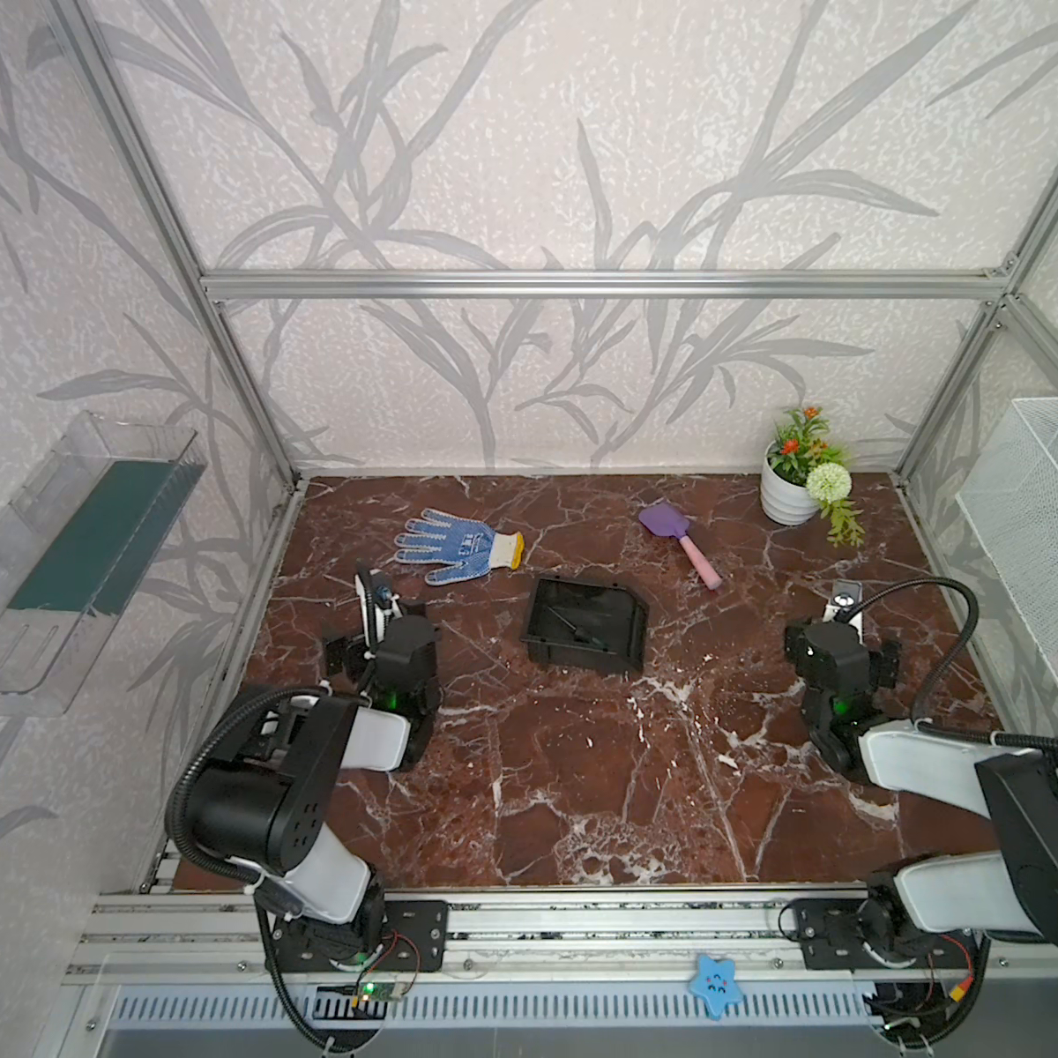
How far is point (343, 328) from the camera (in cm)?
104.0
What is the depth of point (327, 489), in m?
1.21
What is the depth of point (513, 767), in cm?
88.6
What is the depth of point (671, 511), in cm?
117.1
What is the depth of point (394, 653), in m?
0.71
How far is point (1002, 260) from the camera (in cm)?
96.2
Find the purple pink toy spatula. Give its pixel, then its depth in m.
(659, 517), 1.169 m
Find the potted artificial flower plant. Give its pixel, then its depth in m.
(808, 475), 1.036 m
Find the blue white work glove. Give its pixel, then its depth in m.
(463, 549), 1.117 m
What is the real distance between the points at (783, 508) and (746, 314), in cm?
32.7
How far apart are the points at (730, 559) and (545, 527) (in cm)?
32.6
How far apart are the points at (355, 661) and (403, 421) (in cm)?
52.1
